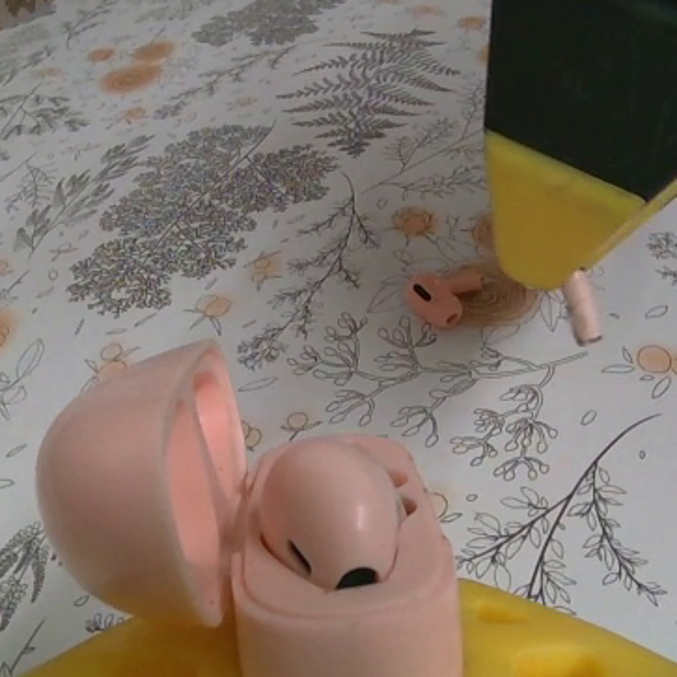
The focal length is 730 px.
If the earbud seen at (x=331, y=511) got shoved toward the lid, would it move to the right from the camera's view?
no
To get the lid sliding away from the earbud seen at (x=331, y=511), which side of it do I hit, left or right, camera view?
right
